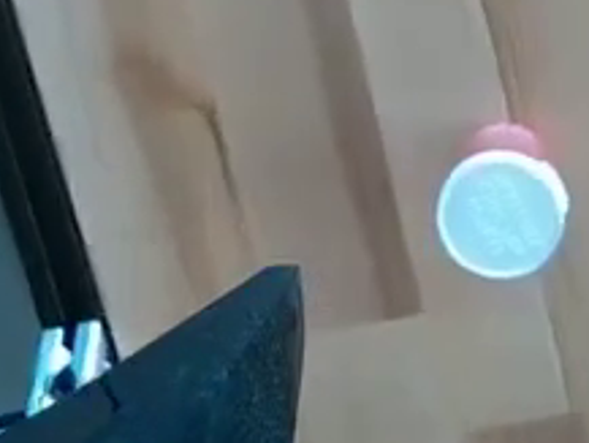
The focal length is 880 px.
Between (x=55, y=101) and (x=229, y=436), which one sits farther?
(x=55, y=101)

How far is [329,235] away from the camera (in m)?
0.26

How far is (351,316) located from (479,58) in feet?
0.28

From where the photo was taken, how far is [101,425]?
70 mm

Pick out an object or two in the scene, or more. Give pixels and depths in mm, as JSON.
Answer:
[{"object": "upright white-capped reddish bottle", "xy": [503, 213], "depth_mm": 178}]

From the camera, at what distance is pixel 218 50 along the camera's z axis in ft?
0.82

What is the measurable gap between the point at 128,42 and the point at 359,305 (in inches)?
3.95

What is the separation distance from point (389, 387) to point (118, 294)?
8.6cm

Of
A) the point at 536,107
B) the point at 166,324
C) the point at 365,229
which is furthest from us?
the point at 166,324

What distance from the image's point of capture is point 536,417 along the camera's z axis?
255 mm

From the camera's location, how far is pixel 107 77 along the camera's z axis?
0.861 ft

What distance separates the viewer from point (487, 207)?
0.18m

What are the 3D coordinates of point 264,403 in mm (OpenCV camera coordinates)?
(-2, 18, 90)

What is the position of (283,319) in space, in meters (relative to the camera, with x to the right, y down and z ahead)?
(-0.001, 0.010, 0.095)

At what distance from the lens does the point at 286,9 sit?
243 mm

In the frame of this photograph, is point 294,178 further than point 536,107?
Yes

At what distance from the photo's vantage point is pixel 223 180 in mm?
261
